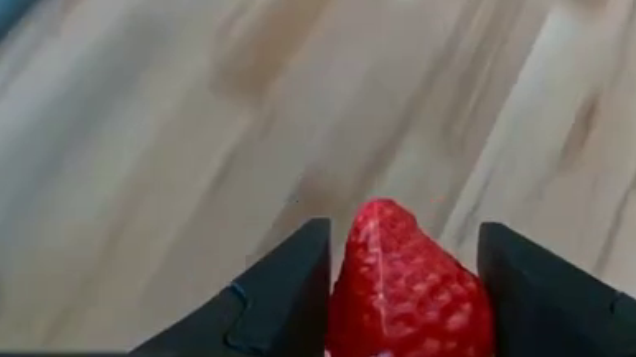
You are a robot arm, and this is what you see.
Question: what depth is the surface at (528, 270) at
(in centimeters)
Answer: It's about 8.0 cm away.

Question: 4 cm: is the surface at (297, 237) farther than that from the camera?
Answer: Yes

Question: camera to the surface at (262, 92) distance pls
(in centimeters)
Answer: It's roughly 32.6 cm from the lens.

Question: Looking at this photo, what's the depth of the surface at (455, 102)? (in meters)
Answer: Maybe 0.327 m.

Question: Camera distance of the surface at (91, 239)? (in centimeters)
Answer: About 30.0 cm from the camera.

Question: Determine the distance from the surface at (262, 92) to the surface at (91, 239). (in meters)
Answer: Roughly 0.127 m.

